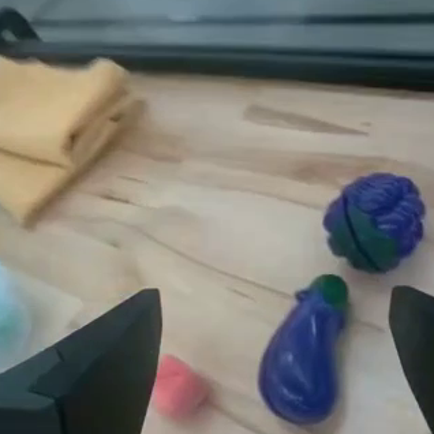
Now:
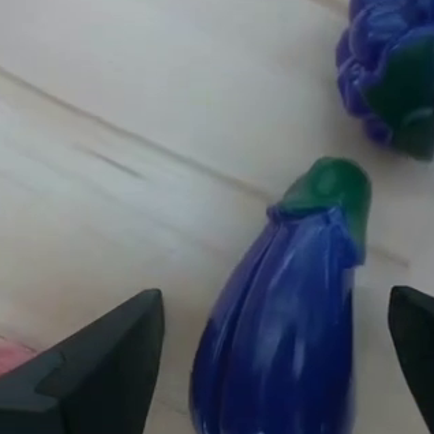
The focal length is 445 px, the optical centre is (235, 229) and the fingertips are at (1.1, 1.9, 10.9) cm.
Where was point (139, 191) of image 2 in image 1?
[249, 304]
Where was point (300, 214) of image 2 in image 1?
[305, 297]
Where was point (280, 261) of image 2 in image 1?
[294, 319]
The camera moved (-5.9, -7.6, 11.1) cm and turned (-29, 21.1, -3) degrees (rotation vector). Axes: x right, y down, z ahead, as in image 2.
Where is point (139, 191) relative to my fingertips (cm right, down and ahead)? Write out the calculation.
Match in image 1: (249, 304)
Lens distortion: small
Without the rotation = (249, 304) rotated by (29, -21.1, 3) degrees = (74, 63)
Parallax in y = 63 - 191 = -128 px
Pixels from centre = 63 - 229 = -166 px
Depth = (focal length × move down - pixels from centre × move ahead) / parallax = (445 × (-7.6) - (-166) × 11.1) / (-128) = (-3382 - (-1842.6)) / (-128) = -1539.4 / (-128) = 12.0 cm
Right of the camera = (x - centre x) × depth / focal length = (139 - 235) × 12.0 / 445 = -2.6 cm
Down from the camera = (y - centre y) × depth / focal length = (191 - 229) × 12.0 / 445 = -1.0 cm
Offset = (right, down, depth) - fingertips = (-2.6, -1.0, 12.0) - (1.1, 1.9, 10.9) = (-3.7, -2.9, 1.1) cm
Would closing now pinch that exact spot? no
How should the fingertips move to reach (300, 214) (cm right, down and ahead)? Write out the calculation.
Match in image 1: (305, 297)
Lens distortion: small
Without the rotation = (305, 297) rotated by (29, -21.1, 3) degrees = (137, 60)
Parallax in x = 137 - 300 = -163 px
Pixels from centre = 137 - 235 = -98 px
Depth = (focal length × move right - pixels from centre × move ahead) / parallax = (445 × (-5.9) - (-98) × 11.1) / (-163) = (-2625.5 - (-1087.8)) / (-163) = -1537.7 / (-163) = 9.4 cm
Right of the camera = (x - centre x) × depth / focal length = (300 - 235) × 9.4 / 445 = 1.4 cm
Down from the camera = (y - centre y) × depth / focal length = (214 - 229) × 9.4 / 445 = -0.3 cm
Offset = (right, down, depth) - fingertips = (1.4, -0.3, 9.4) - (1.1, 1.9, 10.9) = (0.3, -2.2, -1.5) cm
Would closing now pinch that exact spot? no
